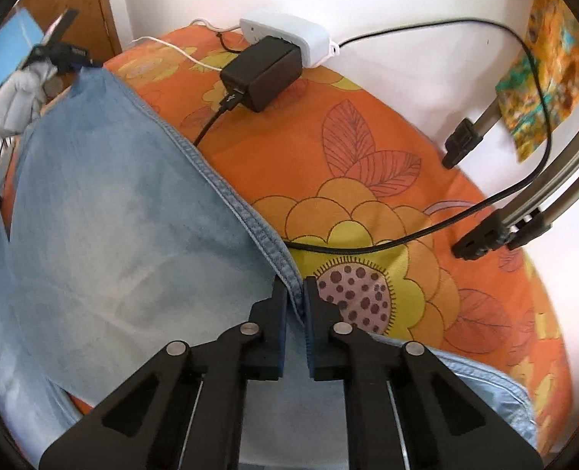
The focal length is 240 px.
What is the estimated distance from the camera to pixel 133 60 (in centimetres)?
25.8

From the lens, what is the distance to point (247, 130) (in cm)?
17.0

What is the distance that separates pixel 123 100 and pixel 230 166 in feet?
0.610

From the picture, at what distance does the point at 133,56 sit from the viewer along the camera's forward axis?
0.269m

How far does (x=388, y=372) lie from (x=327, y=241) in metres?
0.084

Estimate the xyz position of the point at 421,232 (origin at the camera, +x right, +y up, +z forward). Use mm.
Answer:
(90, 1, 142)

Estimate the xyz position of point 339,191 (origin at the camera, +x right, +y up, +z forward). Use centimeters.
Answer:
(3.3, 2.9, 15.1)

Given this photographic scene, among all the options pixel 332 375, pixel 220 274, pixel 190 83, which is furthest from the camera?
pixel 190 83

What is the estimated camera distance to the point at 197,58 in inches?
9.12

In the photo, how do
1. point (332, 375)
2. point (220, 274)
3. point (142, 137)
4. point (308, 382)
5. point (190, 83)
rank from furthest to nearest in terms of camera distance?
point (190, 83) → point (142, 137) → point (220, 274) → point (308, 382) → point (332, 375)

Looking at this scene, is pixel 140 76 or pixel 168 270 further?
pixel 140 76

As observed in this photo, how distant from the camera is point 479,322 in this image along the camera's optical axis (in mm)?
120

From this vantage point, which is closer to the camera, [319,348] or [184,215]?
[319,348]

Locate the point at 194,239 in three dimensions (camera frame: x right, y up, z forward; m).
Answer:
(-0.057, -0.003, 0.134)

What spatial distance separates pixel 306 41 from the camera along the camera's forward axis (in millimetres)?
153

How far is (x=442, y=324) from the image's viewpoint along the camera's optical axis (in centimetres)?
11.9

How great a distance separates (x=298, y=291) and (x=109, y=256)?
12.5 centimetres

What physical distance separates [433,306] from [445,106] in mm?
171

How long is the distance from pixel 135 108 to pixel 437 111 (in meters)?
0.299

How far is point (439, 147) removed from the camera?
0.604 ft

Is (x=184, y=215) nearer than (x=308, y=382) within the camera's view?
No

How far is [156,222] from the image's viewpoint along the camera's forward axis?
13.6 cm
